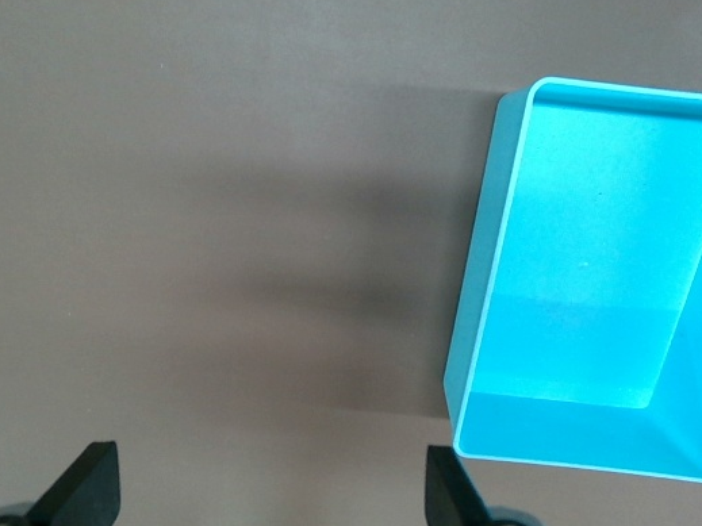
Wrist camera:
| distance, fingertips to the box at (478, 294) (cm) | 32.9 |
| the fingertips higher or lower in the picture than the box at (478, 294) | lower |
